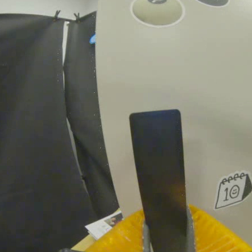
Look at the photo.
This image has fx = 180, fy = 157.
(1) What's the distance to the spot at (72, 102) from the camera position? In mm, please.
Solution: Somewhere near 921 mm.
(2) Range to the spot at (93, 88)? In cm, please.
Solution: The camera is 87 cm from the spot at (93, 88).
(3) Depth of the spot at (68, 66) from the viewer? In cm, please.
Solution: That's 92 cm.
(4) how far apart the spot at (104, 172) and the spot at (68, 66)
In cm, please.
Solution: Roughly 67 cm in a straight line.
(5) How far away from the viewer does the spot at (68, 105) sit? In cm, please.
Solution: Close to 93 cm.
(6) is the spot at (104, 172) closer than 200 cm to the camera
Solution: Yes.
